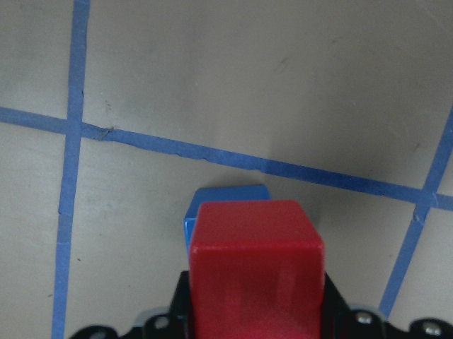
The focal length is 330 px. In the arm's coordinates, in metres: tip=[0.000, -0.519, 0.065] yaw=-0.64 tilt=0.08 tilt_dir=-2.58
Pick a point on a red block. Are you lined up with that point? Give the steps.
Red block: pixel (257, 271)
Where the gripper would land: (252, 287)
Offset right in the image ≈ 0.001 m
Offset up in the image ≈ 0.027 m
Image right, in the arm's axes = (cos(yaw), sin(yaw)) = (cos(-0.64), sin(-0.64)) = (0.802, -0.597)
Image up, in the arm's axes = (-sin(yaw), cos(yaw)) = (0.597, 0.802)
Move = offset right × image right + offset up × image up = 0.001 × (0.802, -0.597) + 0.027 × (0.597, 0.802) = (0.017, 0.021) m
Goal = tip + move = (0.000, -0.519) + (0.017, 0.021) = (0.017, -0.498) m
Distance to move = √(0.017² + 0.021²) = 0.027 m
Lined up (within 0.02 m)? 0.027 ≥ 0.02, so no
